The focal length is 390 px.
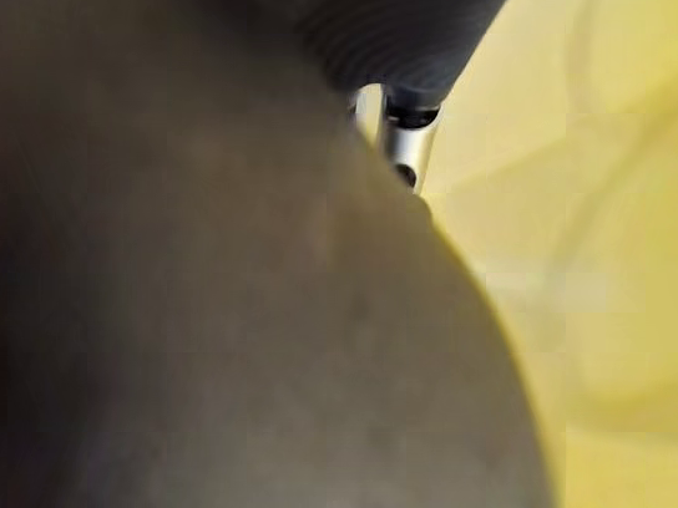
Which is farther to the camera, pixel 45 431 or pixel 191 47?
pixel 191 47

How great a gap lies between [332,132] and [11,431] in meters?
0.064

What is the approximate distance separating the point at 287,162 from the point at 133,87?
25 millimetres

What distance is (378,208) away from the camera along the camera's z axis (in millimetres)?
79

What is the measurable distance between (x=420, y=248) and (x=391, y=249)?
10mm

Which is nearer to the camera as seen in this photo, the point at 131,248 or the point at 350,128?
the point at 131,248

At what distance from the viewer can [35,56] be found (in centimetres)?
5.0

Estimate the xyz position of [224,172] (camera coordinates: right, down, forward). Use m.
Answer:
(-0.018, -0.013, 0.060)

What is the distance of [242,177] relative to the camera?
0.061 meters

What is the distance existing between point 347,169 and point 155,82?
35mm

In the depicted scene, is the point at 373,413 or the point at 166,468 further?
the point at 373,413

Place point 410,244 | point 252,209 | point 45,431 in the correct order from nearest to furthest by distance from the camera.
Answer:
point 45,431
point 252,209
point 410,244

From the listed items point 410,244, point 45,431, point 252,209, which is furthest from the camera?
point 410,244

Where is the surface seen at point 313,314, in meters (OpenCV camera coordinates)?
(-0.004, 0.010, 0.063)

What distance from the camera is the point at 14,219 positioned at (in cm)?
4.5

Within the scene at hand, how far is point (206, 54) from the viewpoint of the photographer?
6.2cm

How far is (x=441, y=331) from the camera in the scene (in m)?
0.084

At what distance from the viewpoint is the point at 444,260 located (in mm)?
92

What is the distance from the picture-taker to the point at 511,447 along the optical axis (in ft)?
0.317

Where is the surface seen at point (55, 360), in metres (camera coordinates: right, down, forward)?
(-0.033, 0.012, 0.043)

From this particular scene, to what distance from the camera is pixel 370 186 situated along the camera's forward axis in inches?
3.11

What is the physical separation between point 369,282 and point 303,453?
31 mm
